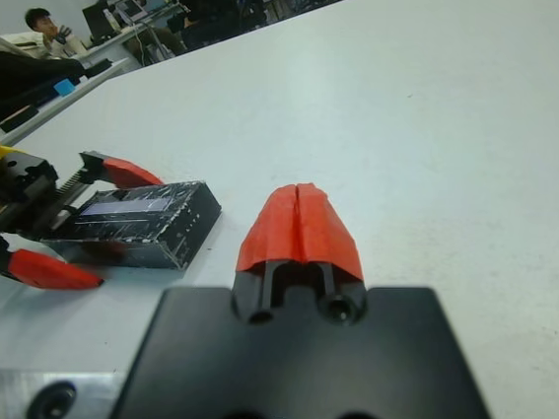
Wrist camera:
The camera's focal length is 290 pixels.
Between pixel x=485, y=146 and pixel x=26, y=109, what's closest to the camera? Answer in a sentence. The closer one is pixel x=485, y=146.
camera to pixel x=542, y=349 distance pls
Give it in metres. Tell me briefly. Close to 0.084 m.
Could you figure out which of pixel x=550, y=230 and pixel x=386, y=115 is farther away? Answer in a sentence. Pixel x=386, y=115 is the more distant one.
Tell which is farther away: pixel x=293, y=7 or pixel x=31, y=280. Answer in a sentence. Pixel x=293, y=7 is farther.
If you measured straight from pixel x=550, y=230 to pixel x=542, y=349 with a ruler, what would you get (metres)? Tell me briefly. About 0.051 m.
